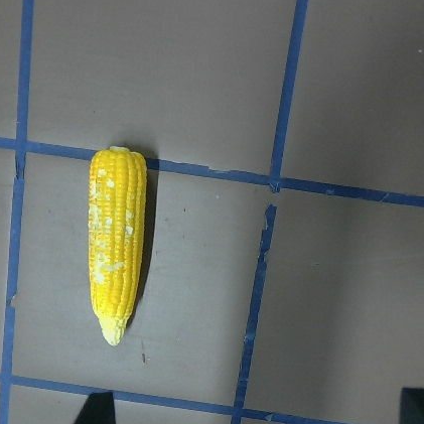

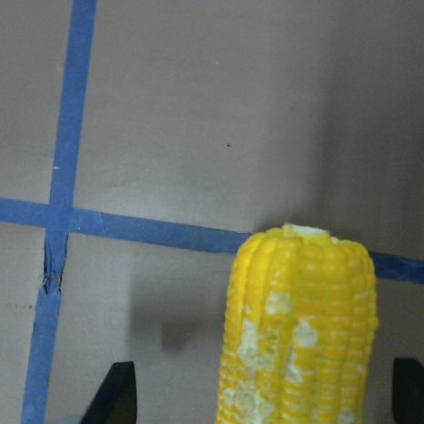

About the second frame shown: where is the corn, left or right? right
